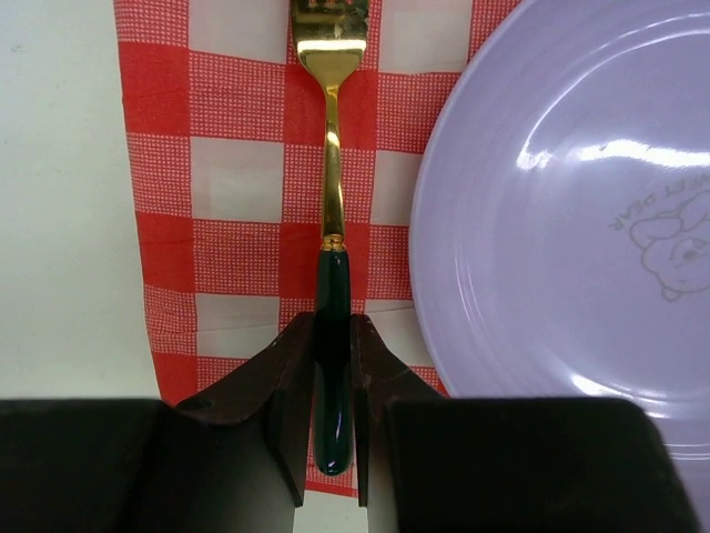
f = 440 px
From where the picture was taken, point (643, 217) is about 15 cm away.
From the viewpoint of this photo, point (288, 199) is 16 cm away.
Between point (504, 213) and point (288, 199), the distance is 8 cm.
Judging by eye, point (667, 228) is 15 cm from the camera.
